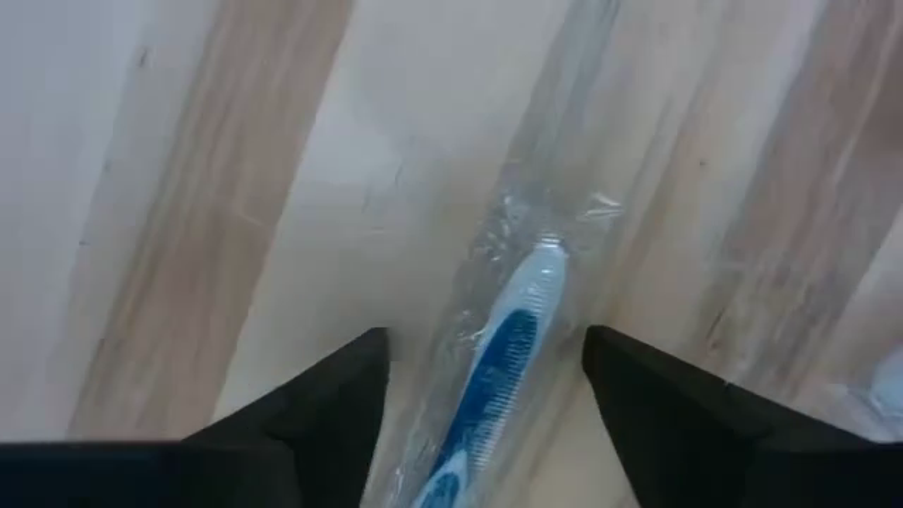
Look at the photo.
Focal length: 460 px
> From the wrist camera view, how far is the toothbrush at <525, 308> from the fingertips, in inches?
0.7 in
